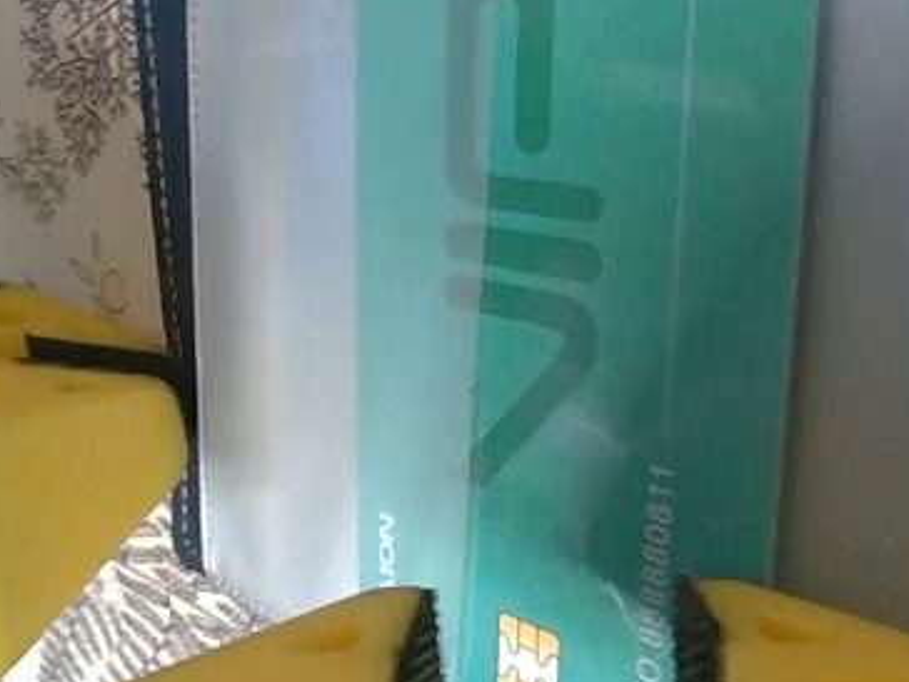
[request] Estimate how much forward motion is left before the fingertips draw even with the teal-green credit card seen at (x=590, y=286).
[reply] Around 0.7 inches.
[request] In the image from the wrist camera, what shift lines the gripper up on the teal-green credit card seen at (x=590, y=286)?
[reply] Right 0.1 inches; up 1.1 inches.
[request] Need the left-right offset of the open navy card holder seen at (x=161, y=158) wrt the fingertips.
[reply] Left 2.2 inches.
[request] Project the fingertip-to-open navy card holder seen at (x=161, y=158) vector onto the approach axis: how long is it?
[reply] Around 2.5 inches.
